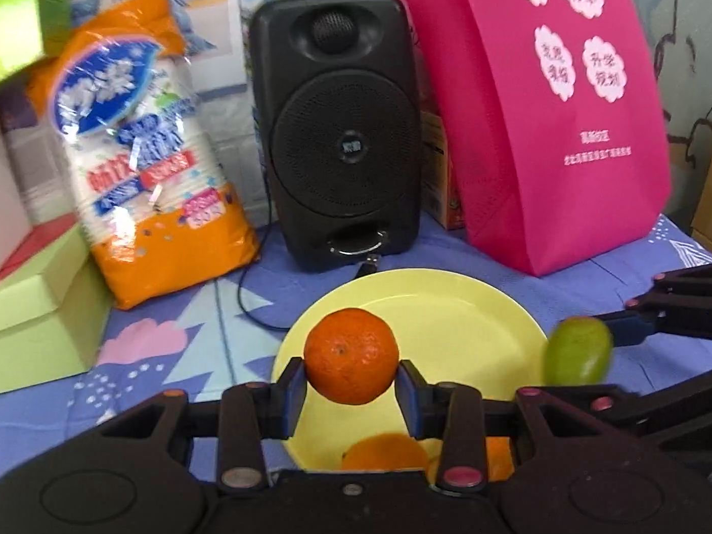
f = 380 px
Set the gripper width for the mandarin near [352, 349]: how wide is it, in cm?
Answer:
3.7 centimetres
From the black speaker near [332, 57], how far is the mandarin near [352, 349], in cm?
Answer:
21.1 centimetres
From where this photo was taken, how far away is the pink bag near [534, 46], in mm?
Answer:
249 millimetres
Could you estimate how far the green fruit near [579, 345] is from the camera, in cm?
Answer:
15.0 centimetres
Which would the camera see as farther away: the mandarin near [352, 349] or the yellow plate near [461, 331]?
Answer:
the yellow plate
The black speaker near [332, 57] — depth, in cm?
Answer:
23.9 centimetres
